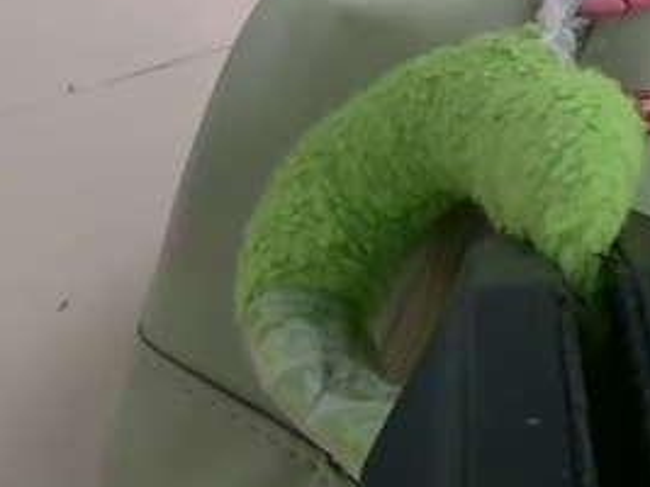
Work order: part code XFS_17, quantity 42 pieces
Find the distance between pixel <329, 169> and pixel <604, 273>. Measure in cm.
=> 3.6 cm
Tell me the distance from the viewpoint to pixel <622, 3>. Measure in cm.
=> 12.5 cm
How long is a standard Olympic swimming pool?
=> An Olympic swimming pool is 50 metres long.
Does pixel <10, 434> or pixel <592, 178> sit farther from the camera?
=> Pixel <10, 434>
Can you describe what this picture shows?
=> A dark gripper is closed on one end of a curved, fuzzy green object with clear wrapping at its other end, resting on a grey-green leathery surface beside a pale floor.
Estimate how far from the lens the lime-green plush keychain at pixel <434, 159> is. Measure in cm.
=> 9.6 cm
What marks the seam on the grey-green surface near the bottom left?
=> A line of stitching
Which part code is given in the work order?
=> The part code is XFS_17.
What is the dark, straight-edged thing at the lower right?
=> It is the gripper's jaws.
